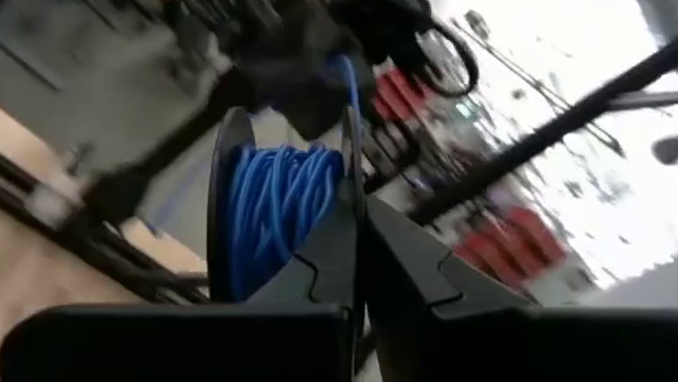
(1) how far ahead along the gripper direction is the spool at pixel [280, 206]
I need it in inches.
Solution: Still 0.2 inches.
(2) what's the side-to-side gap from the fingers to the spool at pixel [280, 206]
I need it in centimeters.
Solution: Approximately 1.8 centimeters to the left.
